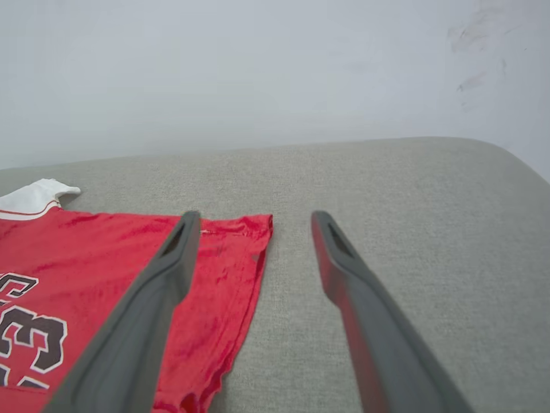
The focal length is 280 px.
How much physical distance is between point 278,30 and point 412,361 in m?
0.561

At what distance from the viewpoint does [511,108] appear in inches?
22.12

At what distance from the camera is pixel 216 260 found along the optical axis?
260 millimetres

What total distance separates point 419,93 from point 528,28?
0.628ft

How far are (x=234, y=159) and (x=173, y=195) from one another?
11.6 centimetres

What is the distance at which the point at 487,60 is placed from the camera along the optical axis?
1.682ft

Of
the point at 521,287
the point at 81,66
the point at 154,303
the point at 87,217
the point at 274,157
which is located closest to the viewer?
the point at 154,303

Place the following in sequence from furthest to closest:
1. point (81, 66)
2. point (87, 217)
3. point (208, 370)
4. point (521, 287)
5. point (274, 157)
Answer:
point (81, 66)
point (274, 157)
point (87, 217)
point (521, 287)
point (208, 370)

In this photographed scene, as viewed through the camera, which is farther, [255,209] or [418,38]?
[418,38]

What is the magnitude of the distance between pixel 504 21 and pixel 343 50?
0.267m

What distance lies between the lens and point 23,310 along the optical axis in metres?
0.231

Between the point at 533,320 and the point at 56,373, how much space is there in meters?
0.359

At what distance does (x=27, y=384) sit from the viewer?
0.190m

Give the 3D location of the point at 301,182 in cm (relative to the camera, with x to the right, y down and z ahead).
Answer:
(3.2, -3.1, 35.8)

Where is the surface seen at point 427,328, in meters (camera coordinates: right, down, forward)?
(0.112, 0.090, 0.213)

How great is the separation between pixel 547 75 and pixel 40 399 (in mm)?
843

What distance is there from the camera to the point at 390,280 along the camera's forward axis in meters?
0.243

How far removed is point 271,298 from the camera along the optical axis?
0.235 metres

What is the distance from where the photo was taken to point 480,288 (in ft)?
0.770

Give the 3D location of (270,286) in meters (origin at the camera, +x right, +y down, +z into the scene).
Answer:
(-0.004, 0.069, 0.243)

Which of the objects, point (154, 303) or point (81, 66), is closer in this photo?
point (154, 303)

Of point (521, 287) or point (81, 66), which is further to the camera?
point (81, 66)

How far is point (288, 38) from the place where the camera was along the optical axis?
1.656ft
